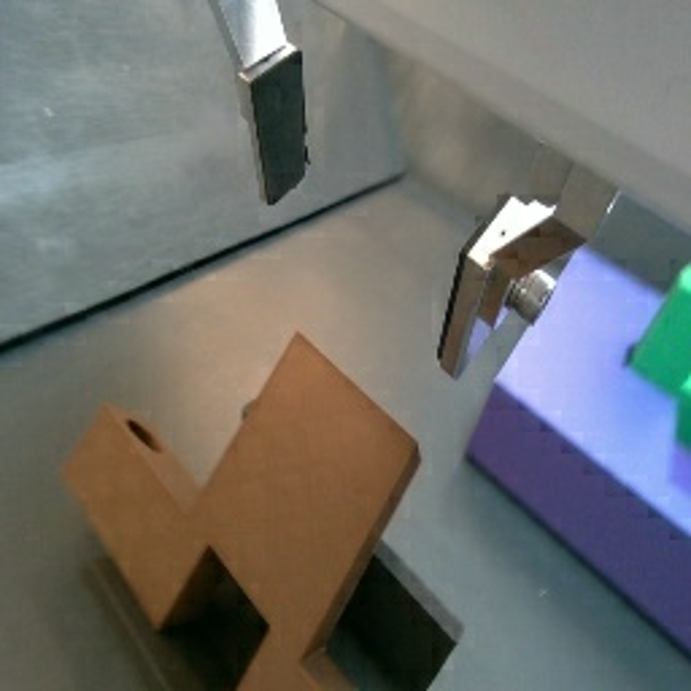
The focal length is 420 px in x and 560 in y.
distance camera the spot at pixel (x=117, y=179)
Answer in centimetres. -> About 30.6 centimetres
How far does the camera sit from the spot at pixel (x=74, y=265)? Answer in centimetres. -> About 27.9 centimetres
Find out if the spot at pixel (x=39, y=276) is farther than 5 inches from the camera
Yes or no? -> Yes
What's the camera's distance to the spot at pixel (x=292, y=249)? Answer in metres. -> About 0.399 metres
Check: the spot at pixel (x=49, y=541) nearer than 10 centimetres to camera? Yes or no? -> No
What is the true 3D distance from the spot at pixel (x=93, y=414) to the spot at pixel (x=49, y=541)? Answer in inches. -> About 2.4 inches
